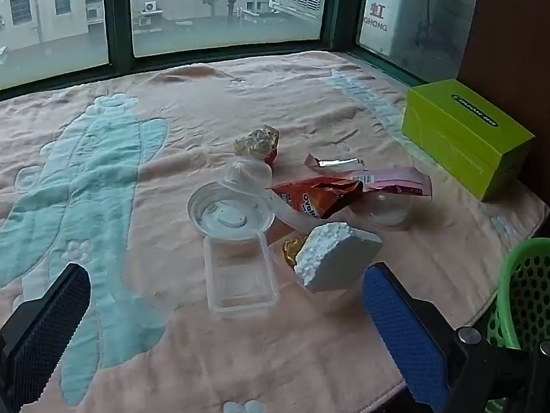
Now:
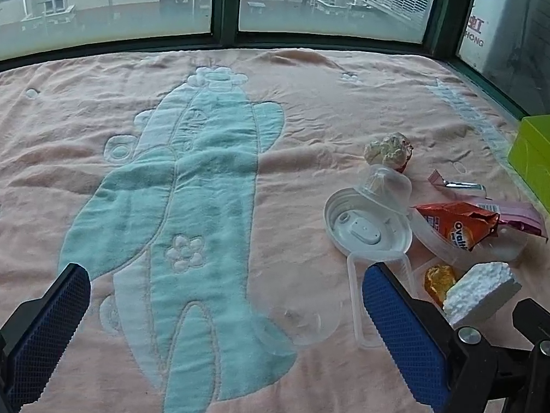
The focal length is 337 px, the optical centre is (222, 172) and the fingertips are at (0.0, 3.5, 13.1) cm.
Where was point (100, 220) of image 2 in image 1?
[12, 237]
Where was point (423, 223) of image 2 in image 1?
[280, 201]
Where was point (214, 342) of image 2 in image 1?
[98, 321]
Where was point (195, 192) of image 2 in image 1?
[85, 204]
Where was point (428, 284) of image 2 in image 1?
[286, 255]
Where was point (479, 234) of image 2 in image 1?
[326, 201]
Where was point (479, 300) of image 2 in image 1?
[321, 260]
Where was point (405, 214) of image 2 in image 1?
[268, 197]
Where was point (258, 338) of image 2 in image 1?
[131, 315]
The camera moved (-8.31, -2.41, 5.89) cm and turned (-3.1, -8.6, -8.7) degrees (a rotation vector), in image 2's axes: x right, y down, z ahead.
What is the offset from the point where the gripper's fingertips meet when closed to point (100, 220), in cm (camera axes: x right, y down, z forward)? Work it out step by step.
In image 1: (12, 237)
Lens distortion: too large to triangulate
Depth ≈ 31.4 cm
Right of the camera ≈ -12.0 cm
Down from the camera ≈ 4.7 cm
Offset = (right, down, depth) − fingertips = (-12.0, 4.7, 31.4) − (0.0, 3.5, 13.1) = (-12.0, 1.2, 18.3) cm
Between the fingers? no
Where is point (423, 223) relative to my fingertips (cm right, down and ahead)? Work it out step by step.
In image 1: (280, 201)
Lens distortion: too large to triangulate
Depth ≈ 27.1 cm
Right of the camera ≈ 18.7 cm
Down from the camera ≈ 4.8 cm
Offset = (right, down, depth) − fingertips = (18.7, 4.8, 27.1) − (0.0, 3.5, 13.1) = (18.7, 1.3, 14.0) cm
Between the fingers? no
